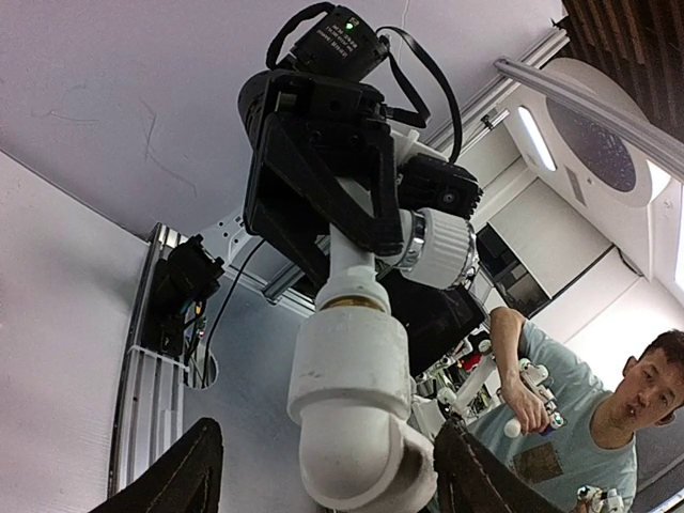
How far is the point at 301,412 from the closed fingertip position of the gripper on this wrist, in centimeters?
1.1

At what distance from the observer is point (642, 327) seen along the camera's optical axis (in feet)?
9.56

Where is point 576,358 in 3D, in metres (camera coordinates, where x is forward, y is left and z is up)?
(0.794, -0.651, -0.289)

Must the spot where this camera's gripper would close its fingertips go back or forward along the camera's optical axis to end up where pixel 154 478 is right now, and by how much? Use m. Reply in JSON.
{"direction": "back", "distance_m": 0.033}

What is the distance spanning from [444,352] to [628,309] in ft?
10.54

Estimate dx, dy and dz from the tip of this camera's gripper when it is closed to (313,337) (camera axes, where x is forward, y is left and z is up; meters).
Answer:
(0.016, 0.006, 0.025)

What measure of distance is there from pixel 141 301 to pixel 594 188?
4.08 meters

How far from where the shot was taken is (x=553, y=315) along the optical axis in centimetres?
373.2

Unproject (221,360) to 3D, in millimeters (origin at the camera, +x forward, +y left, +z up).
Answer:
(601, 195, -194)

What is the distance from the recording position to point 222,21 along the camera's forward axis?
1.552 feet

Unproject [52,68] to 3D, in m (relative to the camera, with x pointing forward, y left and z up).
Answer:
(0.432, 0.469, 0.304)

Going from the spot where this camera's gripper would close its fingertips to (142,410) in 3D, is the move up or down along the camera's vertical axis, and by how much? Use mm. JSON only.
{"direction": "down", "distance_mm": 168}

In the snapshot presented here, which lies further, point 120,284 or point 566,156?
point 566,156

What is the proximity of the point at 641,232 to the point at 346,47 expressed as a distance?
3.91m

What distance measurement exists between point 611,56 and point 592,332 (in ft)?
9.80

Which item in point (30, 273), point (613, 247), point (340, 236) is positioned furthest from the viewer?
point (613, 247)

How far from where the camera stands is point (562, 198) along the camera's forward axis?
168.42 inches

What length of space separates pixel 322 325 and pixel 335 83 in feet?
0.41

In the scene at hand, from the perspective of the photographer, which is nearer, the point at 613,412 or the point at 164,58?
the point at 164,58

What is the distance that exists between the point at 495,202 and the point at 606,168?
2441mm

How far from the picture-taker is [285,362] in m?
0.73

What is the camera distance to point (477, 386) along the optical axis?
0.91 m

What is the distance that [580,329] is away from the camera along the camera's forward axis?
11.201 feet

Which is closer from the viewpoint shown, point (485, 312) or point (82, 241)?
point (82, 241)

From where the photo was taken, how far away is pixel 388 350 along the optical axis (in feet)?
0.34

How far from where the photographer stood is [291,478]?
52.2 centimetres

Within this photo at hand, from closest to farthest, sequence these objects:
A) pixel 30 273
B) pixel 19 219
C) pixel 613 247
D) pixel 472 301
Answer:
pixel 30 273 < pixel 19 219 < pixel 472 301 < pixel 613 247
